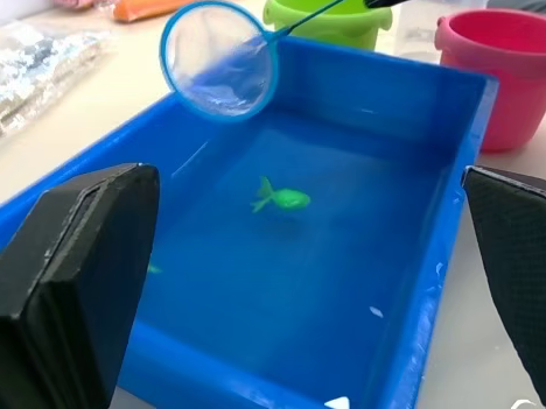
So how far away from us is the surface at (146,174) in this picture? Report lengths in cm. 9.0 centimetres.
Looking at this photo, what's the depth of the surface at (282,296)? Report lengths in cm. 25.4 centimetres.
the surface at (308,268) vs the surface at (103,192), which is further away The surface at (308,268).
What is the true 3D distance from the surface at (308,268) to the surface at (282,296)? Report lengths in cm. 2.5 centimetres.
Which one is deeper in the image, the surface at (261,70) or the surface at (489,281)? The surface at (261,70).
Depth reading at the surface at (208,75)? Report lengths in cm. 29.7 centimetres.
